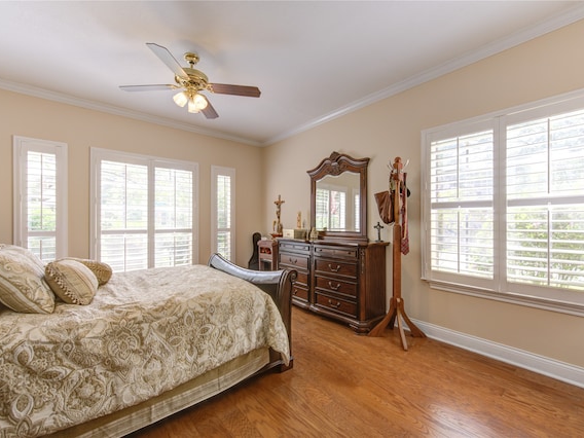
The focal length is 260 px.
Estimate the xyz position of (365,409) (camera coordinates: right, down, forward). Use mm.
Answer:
(493, 1265, 1716)

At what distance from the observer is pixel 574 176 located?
187 centimetres

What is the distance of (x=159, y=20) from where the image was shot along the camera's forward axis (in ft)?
6.91

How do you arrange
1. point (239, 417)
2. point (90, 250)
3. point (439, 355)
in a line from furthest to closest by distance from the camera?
point (90, 250) > point (439, 355) > point (239, 417)

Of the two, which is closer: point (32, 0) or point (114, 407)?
point (114, 407)

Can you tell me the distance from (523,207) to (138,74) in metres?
3.98

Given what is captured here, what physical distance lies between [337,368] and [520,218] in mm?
2012

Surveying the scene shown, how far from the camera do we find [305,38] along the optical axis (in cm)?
226

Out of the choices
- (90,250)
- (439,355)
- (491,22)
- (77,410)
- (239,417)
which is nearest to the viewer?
(77,410)

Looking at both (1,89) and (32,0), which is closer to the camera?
(32,0)

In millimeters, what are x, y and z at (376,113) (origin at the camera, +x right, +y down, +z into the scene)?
(1082, -1332, 3260)

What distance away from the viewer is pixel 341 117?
3.71 m

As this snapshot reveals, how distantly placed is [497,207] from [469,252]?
481 mm

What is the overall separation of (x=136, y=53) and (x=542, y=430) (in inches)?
166

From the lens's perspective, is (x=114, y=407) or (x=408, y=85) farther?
(x=408, y=85)

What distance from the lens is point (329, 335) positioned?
2.86 m

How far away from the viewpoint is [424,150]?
9.07ft

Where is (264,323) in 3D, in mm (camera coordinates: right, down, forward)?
(-201, 798, 2020)

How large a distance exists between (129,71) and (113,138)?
4.35 ft

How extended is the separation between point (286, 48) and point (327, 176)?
1.85 m

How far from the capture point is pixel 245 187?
16.9ft

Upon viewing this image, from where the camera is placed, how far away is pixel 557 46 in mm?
1973

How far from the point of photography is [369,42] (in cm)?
229
